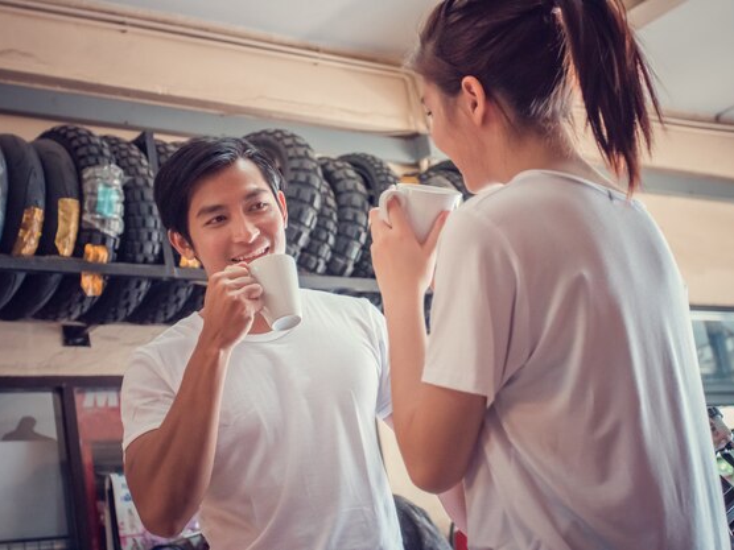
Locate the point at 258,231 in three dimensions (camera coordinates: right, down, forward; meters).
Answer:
(-0.21, -0.09, 1.87)

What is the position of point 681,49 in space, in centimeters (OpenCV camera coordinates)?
(154, -110, 464)

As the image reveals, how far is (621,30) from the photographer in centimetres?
120

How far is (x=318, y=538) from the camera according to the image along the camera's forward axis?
5.28 ft

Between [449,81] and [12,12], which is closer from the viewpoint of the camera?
[449,81]

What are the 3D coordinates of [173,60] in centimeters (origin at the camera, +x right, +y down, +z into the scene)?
(-80, -88, 390)

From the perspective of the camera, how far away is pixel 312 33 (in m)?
4.26

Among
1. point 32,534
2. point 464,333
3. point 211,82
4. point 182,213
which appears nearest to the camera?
point 464,333

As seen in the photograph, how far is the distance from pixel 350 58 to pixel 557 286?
3516 mm

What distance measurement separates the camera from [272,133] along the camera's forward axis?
339 cm

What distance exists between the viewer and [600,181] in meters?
1.22

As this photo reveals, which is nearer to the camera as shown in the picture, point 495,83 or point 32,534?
point 495,83

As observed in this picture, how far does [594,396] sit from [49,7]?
3.14m

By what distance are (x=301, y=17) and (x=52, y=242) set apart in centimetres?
176

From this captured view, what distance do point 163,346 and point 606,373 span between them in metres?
0.95

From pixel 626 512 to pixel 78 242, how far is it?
219 cm

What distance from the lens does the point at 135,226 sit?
3001mm

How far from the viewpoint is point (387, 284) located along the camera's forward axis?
1282 millimetres

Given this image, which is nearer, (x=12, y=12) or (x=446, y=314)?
(x=446, y=314)

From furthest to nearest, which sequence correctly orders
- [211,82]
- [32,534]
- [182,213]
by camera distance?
[211,82]
[32,534]
[182,213]

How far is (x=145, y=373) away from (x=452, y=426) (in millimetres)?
807

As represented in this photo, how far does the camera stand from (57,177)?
2.92 m

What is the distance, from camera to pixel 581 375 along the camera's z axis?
1.10 m
